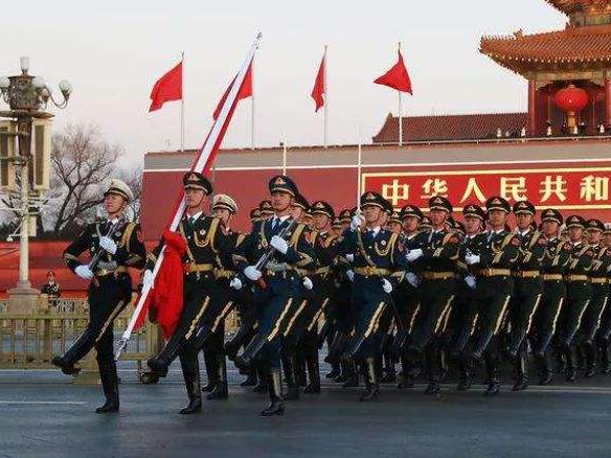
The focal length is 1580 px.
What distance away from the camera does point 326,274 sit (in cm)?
1298

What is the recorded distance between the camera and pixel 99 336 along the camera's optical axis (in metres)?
10.6

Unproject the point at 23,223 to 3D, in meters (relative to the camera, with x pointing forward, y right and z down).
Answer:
(25.16, -4.48, -0.09)

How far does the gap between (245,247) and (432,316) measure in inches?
94.9

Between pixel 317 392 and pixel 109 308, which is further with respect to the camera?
pixel 317 392

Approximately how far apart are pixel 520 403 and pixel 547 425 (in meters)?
1.73

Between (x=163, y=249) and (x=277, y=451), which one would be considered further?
(x=163, y=249)

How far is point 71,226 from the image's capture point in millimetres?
65545

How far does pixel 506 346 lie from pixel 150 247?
2698 centimetres

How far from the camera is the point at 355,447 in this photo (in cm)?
864

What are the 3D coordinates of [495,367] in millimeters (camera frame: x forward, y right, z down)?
(12696, 1524, 1113)

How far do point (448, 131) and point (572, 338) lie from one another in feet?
99.1

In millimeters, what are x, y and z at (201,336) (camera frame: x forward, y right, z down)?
(10621, -698, 719)

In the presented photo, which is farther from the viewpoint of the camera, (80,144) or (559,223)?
(80,144)

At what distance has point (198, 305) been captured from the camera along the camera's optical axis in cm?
1065

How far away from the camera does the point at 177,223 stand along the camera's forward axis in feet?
36.0

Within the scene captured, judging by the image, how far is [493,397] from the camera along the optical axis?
480 inches

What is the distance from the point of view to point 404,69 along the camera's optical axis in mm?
35521

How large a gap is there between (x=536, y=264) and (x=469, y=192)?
81.5 ft

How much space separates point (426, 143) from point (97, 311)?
2900 centimetres

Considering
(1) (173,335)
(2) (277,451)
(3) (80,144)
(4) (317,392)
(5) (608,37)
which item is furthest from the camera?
(3) (80,144)

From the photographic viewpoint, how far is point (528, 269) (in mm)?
13343

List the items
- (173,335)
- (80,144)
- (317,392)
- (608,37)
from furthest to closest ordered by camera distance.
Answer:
(80,144) > (608,37) > (317,392) > (173,335)
